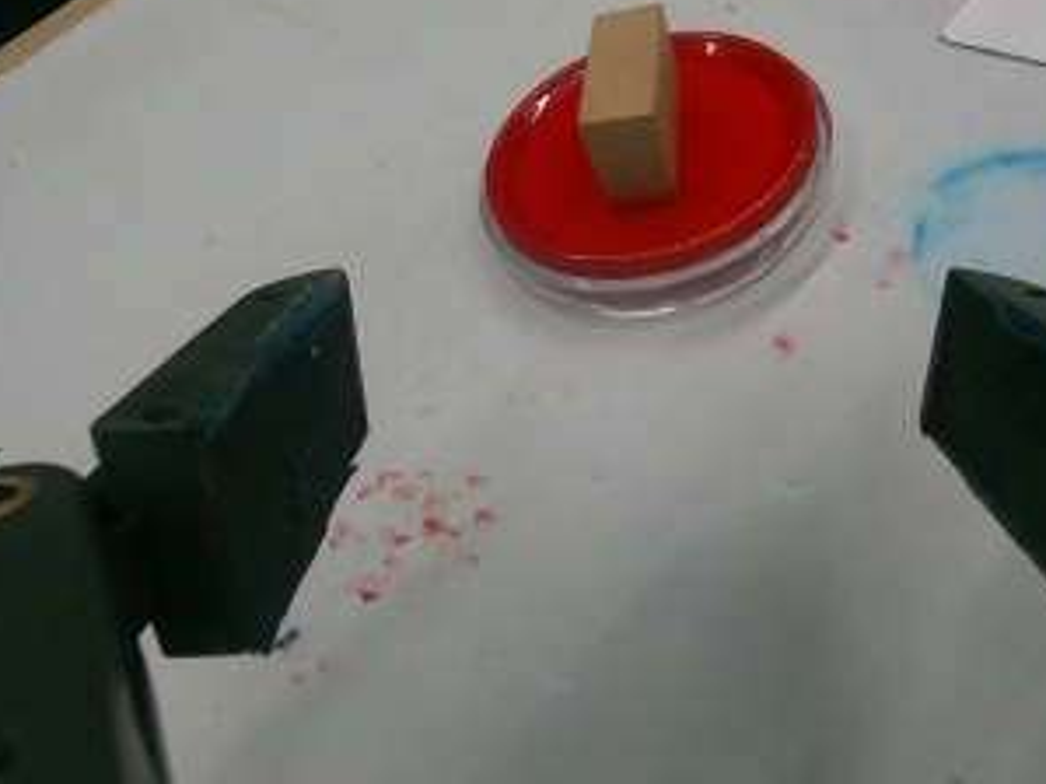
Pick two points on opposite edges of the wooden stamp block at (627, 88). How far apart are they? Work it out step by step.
Physical size ≈ 4.1 cm
Edges: (627, 8), (627, 204)
Apparent size = 204 − 8 = 196 px
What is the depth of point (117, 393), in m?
0.19
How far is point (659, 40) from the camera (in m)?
0.15
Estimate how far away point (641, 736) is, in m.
0.12
